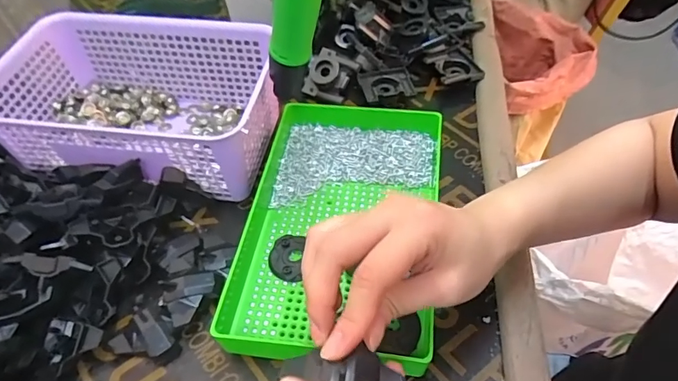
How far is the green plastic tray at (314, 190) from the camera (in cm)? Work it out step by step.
Endpoints: (291, 103), (291, 358)
Actual span ≈ 20.9 cm
Span in the image = 358 − 103 = 255 px
Focal length ≈ 460 px
Depth = focal length × actual span / span in the image = 460 × 20.9 / 255 = 37.7 cm
